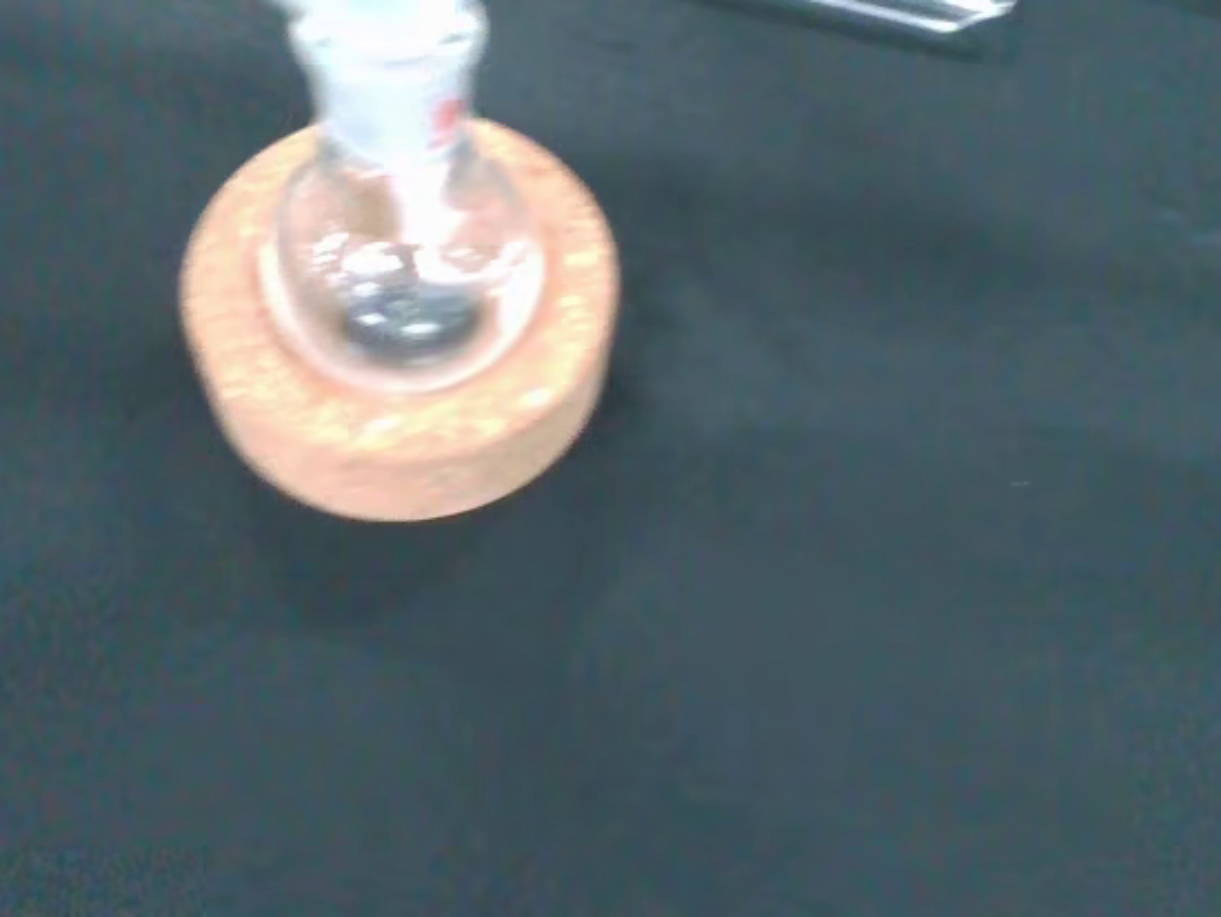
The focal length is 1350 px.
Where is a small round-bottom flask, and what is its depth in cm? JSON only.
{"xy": [400, 260], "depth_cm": 23.7}
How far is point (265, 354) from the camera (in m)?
0.243
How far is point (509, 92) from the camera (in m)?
0.316
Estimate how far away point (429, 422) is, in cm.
24.3
